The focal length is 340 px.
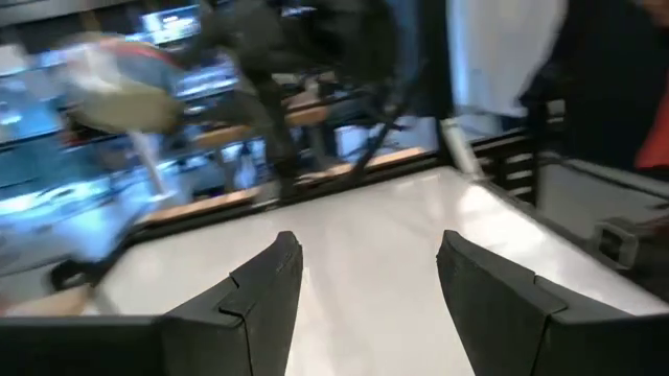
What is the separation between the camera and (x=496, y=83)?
118.61 inches

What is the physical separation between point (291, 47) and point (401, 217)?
38.0cm

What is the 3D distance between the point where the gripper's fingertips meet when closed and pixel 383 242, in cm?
43.6

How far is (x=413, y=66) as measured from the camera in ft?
2.34

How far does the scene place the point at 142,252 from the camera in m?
0.69

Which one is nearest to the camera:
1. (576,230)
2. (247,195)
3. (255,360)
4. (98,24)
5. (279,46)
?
(255,360)

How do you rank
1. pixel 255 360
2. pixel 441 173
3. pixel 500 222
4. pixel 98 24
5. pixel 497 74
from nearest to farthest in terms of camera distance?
pixel 255 360 → pixel 500 222 → pixel 441 173 → pixel 497 74 → pixel 98 24

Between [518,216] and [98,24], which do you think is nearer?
[518,216]

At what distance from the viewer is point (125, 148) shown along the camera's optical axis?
382.9 cm

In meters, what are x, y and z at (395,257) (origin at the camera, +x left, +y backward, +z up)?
(-0.084, -0.495, -0.096)

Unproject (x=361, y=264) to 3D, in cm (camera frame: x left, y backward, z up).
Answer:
(-3.4, -49.7, -10.7)

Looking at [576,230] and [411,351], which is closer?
[411,351]

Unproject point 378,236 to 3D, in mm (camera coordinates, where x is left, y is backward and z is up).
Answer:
(-68, -560, -74)

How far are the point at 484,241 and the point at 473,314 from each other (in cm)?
44.1

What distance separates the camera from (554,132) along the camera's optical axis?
777mm

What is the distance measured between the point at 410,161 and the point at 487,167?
0.591 feet

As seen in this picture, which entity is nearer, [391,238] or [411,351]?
[411,351]

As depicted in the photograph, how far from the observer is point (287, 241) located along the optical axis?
9.8 centimetres

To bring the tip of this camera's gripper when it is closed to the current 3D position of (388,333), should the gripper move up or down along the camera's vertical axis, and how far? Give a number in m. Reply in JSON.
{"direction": "down", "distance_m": 0.137}

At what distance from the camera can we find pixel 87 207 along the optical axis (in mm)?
3763

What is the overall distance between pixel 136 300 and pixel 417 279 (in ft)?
1.44

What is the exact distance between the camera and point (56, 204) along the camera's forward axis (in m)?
3.94

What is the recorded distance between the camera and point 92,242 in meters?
2.94

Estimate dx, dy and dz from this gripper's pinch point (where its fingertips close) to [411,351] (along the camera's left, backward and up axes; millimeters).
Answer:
(-65, -234, -144)

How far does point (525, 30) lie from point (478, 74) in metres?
0.73

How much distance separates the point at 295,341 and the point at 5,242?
438.8 centimetres

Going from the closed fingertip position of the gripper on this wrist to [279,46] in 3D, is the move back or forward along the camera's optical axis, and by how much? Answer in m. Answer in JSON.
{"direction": "forward", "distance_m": 0.186}
